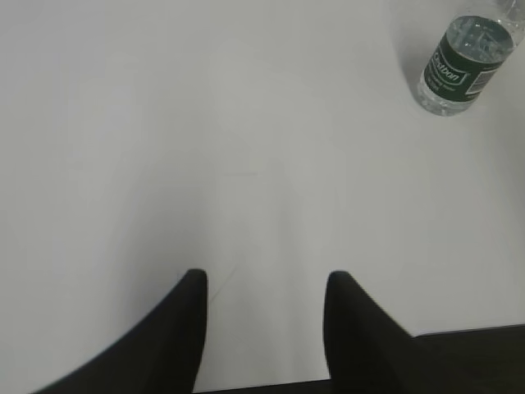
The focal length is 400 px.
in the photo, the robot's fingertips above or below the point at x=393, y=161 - below
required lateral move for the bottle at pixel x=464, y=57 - right
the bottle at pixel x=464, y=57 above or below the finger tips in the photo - above
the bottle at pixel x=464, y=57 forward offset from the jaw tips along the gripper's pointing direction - 29 centimeters
